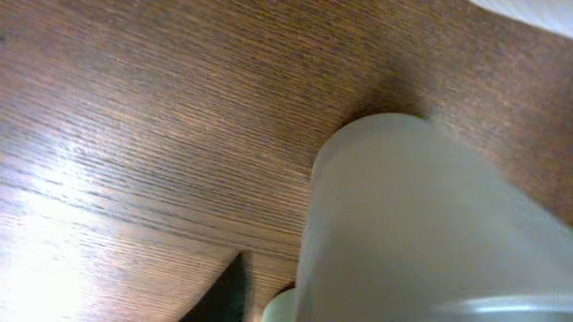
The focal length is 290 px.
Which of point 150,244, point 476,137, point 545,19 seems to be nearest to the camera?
point 545,19

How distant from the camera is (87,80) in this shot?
0.357 ft

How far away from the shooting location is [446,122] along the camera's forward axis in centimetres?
12.0

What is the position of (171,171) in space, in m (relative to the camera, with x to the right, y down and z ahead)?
(-0.052, 0.004, 0.130)

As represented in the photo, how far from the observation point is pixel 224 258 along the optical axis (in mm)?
159

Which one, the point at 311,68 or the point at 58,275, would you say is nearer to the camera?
the point at 311,68

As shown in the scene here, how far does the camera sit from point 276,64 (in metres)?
0.11

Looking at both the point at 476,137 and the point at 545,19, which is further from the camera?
the point at 476,137

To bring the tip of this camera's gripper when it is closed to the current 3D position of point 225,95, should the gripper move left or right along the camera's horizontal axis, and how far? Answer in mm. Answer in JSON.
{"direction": "left", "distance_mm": 23}

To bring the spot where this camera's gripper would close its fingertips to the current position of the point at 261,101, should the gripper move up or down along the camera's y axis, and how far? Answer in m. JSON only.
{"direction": "up", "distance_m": 0.057}

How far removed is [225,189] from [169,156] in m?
0.03

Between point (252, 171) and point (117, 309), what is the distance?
13.6 cm

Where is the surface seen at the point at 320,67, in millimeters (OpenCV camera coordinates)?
(12, -35, 109)

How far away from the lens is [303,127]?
0.396ft

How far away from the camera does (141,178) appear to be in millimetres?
132

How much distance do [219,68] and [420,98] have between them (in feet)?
0.26

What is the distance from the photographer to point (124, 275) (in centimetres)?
16.5

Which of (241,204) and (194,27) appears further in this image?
(241,204)

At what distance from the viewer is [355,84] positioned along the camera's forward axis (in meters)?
0.11

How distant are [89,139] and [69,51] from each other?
0.04 m

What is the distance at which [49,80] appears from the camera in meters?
0.11

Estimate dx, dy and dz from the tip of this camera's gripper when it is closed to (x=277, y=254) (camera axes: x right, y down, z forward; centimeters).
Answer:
(-0.5, 1.7, 6.3)

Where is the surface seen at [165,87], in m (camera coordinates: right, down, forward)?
(-0.047, -0.029, 0.111)

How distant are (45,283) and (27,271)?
0.01 meters

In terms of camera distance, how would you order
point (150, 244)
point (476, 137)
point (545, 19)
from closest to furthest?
point (545, 19), point (476, 137), point (150, 244)

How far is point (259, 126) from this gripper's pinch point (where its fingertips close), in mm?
55

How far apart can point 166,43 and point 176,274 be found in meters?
0.12
